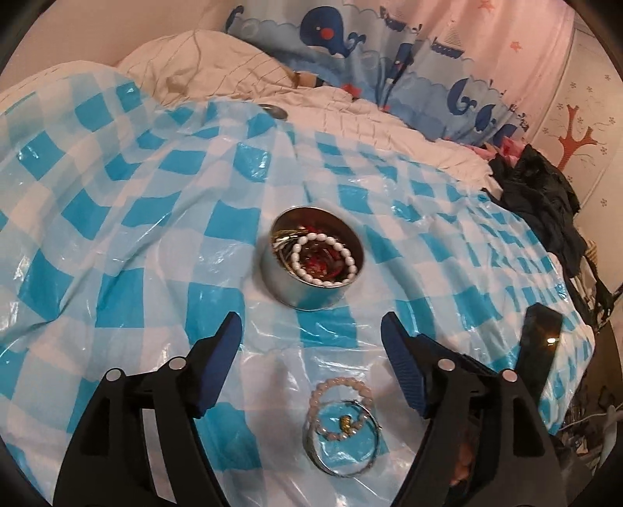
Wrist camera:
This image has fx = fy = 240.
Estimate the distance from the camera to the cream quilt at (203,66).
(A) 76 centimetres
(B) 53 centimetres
(B)

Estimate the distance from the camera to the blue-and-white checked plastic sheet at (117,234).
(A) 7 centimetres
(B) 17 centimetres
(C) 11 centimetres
(B)

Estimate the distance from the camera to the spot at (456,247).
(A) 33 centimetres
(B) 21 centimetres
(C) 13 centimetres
(A)

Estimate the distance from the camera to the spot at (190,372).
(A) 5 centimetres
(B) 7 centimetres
(B)

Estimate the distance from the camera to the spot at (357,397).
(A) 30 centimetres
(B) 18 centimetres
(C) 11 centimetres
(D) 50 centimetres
(B)

